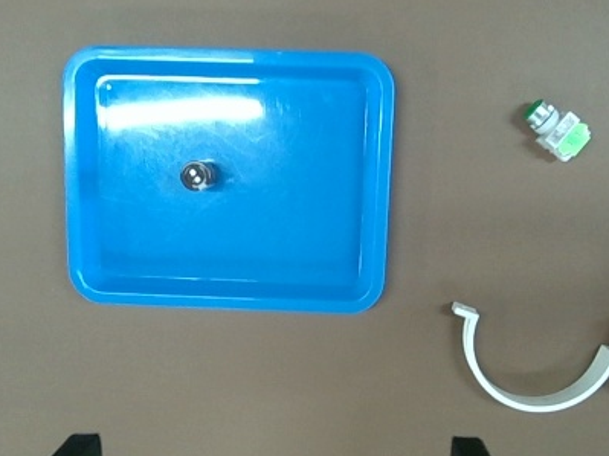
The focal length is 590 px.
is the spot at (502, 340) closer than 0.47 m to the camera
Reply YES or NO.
NO

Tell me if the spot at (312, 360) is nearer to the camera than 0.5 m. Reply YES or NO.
NO

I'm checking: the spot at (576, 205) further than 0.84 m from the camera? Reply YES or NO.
NO

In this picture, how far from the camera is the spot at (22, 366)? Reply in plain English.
Maybe 0.665 m.

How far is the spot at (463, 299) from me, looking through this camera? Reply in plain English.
Close to 0.637 m.

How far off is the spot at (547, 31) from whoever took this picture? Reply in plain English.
I'd say 0.598 m.

